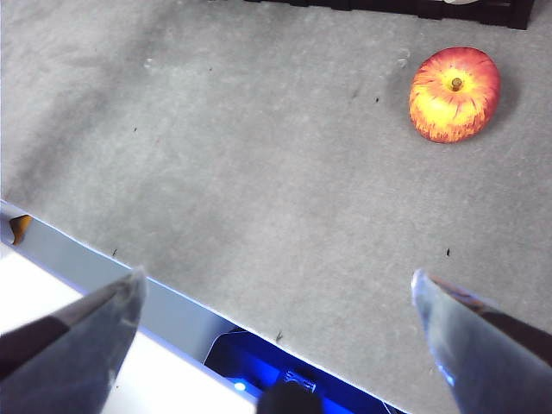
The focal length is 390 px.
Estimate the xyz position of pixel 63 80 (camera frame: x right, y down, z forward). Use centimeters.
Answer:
(-32.5, -18.6, 57.9)

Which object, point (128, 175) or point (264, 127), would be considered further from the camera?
point (128, 175)

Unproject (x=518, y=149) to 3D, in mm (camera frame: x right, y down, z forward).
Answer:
(200, -48, 332)

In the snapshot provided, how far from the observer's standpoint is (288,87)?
43.6 cm

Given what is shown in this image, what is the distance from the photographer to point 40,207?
1.656 feet

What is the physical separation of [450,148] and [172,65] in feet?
1.19

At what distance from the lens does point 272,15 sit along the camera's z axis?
1.575ft

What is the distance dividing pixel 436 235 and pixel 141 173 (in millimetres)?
335

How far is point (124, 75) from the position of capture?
0.54 metres

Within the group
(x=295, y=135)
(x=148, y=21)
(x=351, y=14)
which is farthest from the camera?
(x=148, y=21)

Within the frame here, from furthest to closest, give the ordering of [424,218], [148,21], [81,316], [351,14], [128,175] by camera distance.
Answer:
[148,21] > [128,175] > [351,14] > [424,218] > [81,316]

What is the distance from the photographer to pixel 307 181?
39.0 centimetres

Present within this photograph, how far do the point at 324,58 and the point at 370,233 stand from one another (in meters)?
0.21

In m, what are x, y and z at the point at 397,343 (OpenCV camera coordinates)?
(0.092, 0.112, 0.316)

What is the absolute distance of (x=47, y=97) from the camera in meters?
0.58

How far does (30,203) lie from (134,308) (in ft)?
1.61

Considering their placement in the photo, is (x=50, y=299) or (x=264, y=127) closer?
(x=264, y=127)

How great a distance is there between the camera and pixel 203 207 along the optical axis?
0.42 meters

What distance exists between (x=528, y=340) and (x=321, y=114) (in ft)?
1.14

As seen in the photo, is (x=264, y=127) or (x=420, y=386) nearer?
(x=420, y=386)

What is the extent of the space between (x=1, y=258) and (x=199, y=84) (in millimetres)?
352

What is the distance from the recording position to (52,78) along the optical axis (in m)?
0.59

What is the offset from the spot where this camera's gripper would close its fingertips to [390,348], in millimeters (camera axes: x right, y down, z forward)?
(87, 89, 182)

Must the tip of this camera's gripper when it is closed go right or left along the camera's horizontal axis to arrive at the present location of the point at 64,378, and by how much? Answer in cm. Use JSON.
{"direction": "left", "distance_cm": 4.9}

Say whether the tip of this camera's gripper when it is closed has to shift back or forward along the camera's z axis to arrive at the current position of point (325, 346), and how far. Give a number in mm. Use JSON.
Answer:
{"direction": "forward", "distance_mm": 200}

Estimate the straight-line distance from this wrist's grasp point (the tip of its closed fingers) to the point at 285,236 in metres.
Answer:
0.24

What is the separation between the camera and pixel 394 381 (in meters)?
0.31
